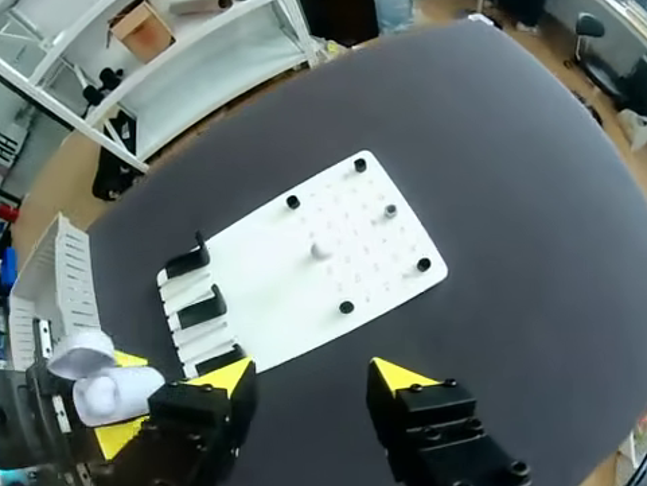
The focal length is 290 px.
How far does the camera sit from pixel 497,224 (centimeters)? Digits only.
25.5

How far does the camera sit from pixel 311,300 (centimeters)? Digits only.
26.9

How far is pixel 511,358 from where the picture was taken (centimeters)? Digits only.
21.4

